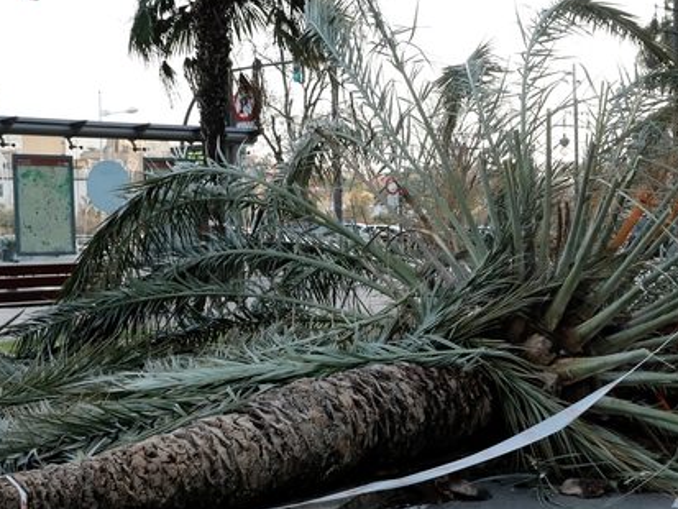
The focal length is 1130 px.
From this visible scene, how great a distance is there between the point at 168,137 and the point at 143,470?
1435 centimetres

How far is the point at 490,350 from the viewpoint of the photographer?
6.46m

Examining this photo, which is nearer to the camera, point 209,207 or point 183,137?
point 209,207

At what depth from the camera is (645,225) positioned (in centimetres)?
728

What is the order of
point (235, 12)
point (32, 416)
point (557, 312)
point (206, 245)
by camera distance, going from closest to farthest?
1. point (32, 416)
2. point (557, 312)
3. point (206, 245)
4. point (235, 12)

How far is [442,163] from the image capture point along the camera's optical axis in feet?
26.0

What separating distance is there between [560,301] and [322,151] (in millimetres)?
3023

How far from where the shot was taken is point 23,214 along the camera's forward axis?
2019 centimetres

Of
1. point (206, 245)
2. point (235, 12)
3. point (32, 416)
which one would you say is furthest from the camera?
point (235, 12)

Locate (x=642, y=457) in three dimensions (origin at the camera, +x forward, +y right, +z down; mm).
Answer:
(6271, 1712, 1143)

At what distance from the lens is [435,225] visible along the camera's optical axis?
26.0 feet

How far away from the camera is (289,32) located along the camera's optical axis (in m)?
17.6

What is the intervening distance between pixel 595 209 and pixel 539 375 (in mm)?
1364

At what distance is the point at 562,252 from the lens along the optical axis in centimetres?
714

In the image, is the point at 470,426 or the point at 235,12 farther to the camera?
the point at 235,12

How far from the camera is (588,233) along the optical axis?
6.99 metres

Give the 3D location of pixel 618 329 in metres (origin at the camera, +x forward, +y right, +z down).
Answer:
(7.06, 1.77, 0.47)

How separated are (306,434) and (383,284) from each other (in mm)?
2509

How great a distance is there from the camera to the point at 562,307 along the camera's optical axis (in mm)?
6900

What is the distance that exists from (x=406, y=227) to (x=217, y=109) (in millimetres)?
9680

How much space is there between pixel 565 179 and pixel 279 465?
332cm

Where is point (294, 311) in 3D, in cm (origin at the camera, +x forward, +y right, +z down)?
(841, -33, 42)
